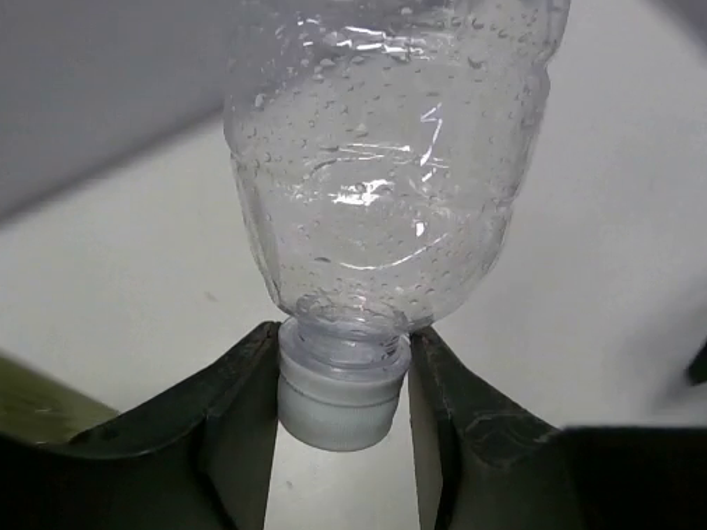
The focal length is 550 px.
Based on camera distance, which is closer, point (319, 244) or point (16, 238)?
point (319, 244)

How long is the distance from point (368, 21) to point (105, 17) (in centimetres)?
36.1

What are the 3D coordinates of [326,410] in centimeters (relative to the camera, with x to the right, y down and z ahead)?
(-0.7, 3.9, 14.7)

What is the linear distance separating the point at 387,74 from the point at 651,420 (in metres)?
0.432

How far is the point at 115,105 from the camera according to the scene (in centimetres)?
49.1

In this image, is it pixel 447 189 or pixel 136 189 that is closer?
pixel 447 189

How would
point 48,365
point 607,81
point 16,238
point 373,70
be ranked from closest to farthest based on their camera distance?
point 373,70 < point 48,365 < point 16,238 < point 607,81

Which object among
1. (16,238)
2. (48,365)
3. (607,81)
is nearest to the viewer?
(48,365)

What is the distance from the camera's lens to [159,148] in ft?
1.822

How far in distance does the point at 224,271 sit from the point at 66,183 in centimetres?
18.3

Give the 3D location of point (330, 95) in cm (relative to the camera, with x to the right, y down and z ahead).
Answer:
(-0.6, -4.3, 14.2)

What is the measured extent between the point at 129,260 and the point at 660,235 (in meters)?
0.500

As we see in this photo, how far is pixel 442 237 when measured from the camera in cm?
15.3

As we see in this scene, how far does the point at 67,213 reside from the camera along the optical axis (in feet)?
1.740

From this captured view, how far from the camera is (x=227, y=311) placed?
0.492 m

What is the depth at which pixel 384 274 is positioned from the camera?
15.3 centimetres

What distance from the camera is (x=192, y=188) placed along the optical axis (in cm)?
53.8

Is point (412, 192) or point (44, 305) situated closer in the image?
point (412, 192)

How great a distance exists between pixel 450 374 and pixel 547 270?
43.0 centimetres

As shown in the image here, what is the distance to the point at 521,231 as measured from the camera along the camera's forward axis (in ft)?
1.696

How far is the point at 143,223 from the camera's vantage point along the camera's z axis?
1.723 ft

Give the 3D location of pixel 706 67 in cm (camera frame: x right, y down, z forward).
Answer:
(38.5, -21.5, 58.7)

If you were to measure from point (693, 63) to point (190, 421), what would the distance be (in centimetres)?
68.7
